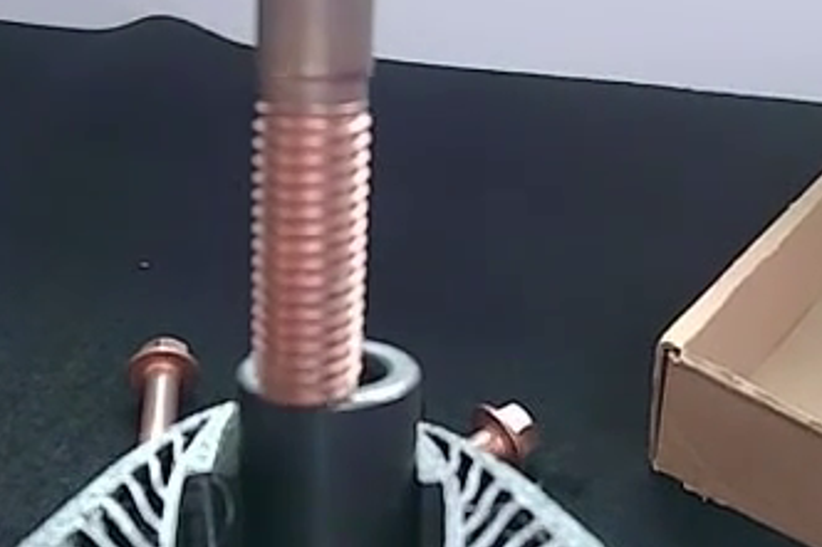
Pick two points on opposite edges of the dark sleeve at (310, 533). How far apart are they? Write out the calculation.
Real size ≈ 1.9 cm
Opposite edges: (236, 533), (417, 533)
Size in the image = 417 − 236 = 181 px
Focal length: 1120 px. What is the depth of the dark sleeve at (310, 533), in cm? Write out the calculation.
Distance from the camera = focal length × real size / size in the image = 1120 × 1.9 / 181 = 11.8 cm
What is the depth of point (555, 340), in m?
0.335
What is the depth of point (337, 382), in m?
0.113
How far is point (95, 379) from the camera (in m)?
0.337
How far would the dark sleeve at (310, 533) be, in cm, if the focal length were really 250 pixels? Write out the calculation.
Distance from the camera = focal length × real size / size in the image = 250 × 1.9 / 181 = 2.6 cm
